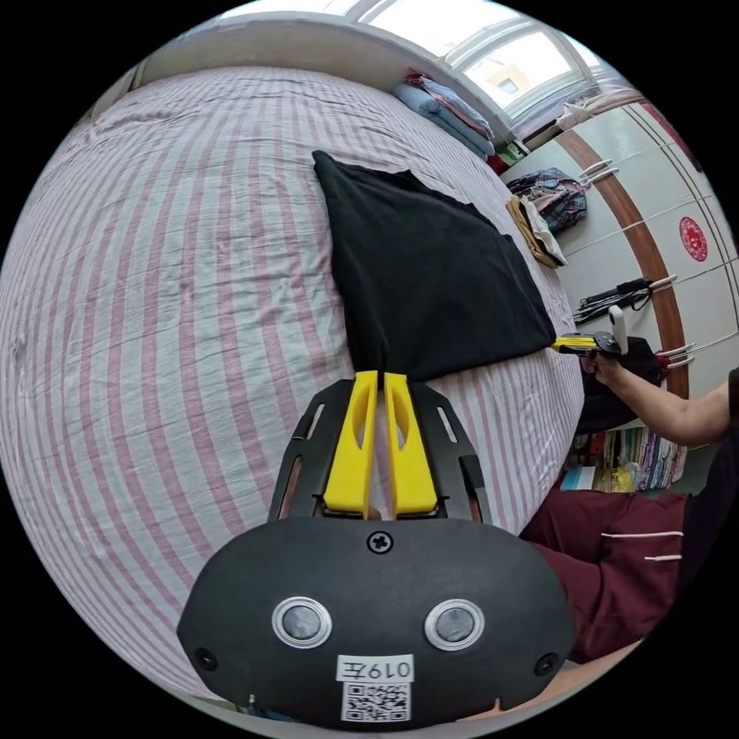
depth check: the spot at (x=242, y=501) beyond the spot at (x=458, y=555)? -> Yes
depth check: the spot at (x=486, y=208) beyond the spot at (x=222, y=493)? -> Yes
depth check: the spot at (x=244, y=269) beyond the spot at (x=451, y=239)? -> No
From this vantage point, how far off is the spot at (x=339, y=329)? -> 220 mm
